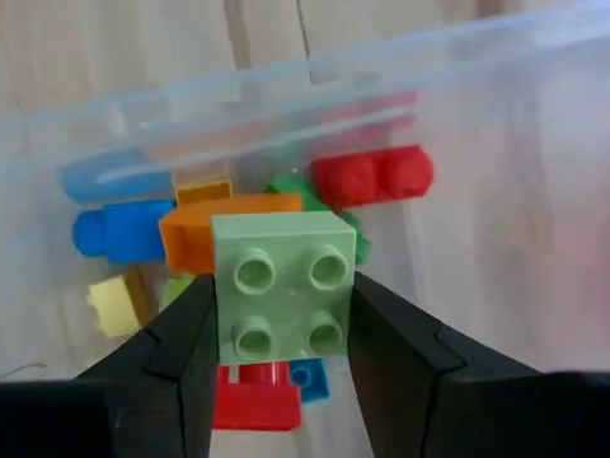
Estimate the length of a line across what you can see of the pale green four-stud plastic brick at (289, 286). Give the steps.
Physical span ~ 3.1 cm
Opposite edges: (216, 291), (352, 283)
Span in the image = sqrt((352 - 216)**2 + (291 - 283)**2) = 136 px
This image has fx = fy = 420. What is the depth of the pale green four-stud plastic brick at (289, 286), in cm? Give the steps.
Distance from the camera = focal length * physical span / span in the image = 420 * 3.1 / 136 = 9.6 cm
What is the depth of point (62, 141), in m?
0.251
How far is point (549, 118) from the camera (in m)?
0.270
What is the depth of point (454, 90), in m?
0.265
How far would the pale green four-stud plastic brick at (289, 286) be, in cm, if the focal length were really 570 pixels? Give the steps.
Distance from the camera = focal length * physical span / span in the image = 570 * 3.1 / 136 = 13.0 cm
